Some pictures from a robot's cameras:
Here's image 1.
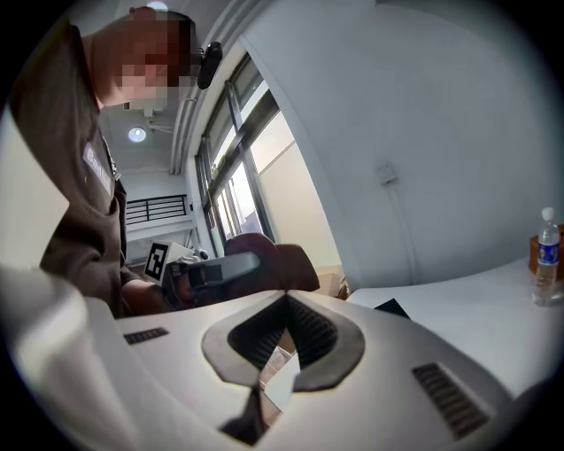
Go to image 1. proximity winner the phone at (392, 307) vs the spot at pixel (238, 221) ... The phone at (392, 307)
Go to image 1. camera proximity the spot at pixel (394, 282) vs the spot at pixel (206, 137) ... The spot at pixel (394, 282)
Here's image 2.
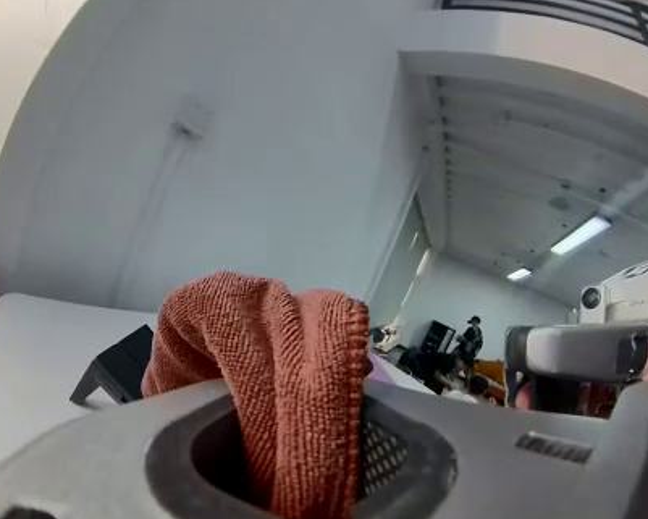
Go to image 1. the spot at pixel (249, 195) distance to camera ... 1.78 meters
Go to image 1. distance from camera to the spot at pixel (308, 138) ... 0.70 meters
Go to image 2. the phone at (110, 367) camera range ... 0.20 meters
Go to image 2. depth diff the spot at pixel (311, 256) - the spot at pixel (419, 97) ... -0.33 meters
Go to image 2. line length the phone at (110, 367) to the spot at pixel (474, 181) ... 3.25 meters
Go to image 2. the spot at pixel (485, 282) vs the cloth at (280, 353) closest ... The cloth at (280, 353)
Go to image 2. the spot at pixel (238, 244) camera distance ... 0.79 meters
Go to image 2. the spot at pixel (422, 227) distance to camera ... 3.84 meters
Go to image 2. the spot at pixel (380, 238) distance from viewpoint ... 1.91 meters
